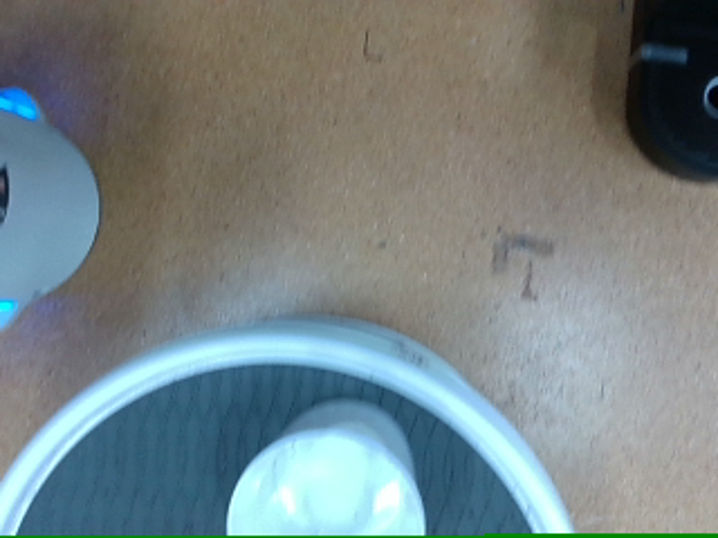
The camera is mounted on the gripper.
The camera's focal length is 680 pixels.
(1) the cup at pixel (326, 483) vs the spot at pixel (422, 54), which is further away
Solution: the spot at pixel (422, 54)
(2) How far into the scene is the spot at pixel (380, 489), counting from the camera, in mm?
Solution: 250 millimetres
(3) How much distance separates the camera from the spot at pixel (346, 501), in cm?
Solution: 25.1 centimetres
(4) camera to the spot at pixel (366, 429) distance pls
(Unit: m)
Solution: 0.272 metres
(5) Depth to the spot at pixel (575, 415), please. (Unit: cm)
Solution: 50.4 centimetres
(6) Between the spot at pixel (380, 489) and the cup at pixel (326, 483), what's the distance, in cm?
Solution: 2.0 centimetres
